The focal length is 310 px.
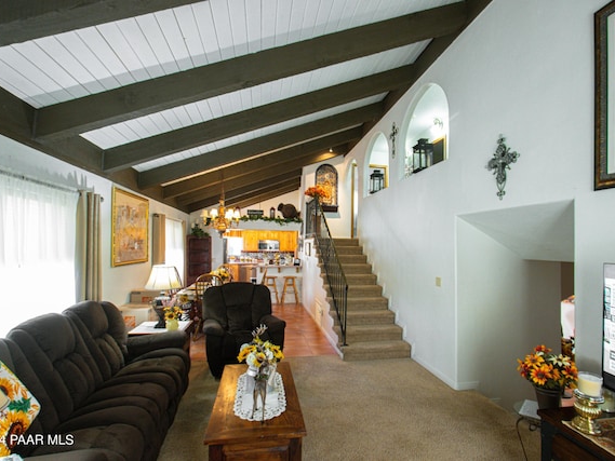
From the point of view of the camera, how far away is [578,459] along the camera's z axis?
1.51m

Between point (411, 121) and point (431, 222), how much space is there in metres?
1.81

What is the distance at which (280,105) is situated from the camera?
405 cm

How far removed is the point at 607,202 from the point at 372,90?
3.23 m

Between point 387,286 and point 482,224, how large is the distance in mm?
2277

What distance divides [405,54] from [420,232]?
7.74 ft

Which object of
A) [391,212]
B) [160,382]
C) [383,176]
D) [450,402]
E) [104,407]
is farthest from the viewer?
[383,176]

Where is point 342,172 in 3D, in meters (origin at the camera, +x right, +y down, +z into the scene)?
(0.94, -1.57, 8.21)

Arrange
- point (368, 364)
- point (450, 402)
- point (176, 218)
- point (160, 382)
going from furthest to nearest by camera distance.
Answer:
1. point (176, 218)
2. point (368, 364)
3. point (450, 402)
4. point (160, 382)

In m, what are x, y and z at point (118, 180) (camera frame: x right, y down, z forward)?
(-2.64, -0.69, 4.32)

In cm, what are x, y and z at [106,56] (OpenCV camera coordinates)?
(-149, -129, 229)

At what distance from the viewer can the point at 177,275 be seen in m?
3.74

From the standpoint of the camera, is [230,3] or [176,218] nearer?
[230,3]

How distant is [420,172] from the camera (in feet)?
13.3

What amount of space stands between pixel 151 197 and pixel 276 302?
4.07 m

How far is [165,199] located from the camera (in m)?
6.45

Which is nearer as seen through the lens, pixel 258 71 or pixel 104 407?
pixel 104 407

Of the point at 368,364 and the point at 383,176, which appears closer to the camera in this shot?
the point at 368,364

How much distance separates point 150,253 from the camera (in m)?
5.76

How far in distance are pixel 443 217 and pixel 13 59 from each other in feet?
13.0

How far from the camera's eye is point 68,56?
7.18ft

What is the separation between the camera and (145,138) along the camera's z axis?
12.5ft

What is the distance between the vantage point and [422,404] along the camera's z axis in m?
3.04
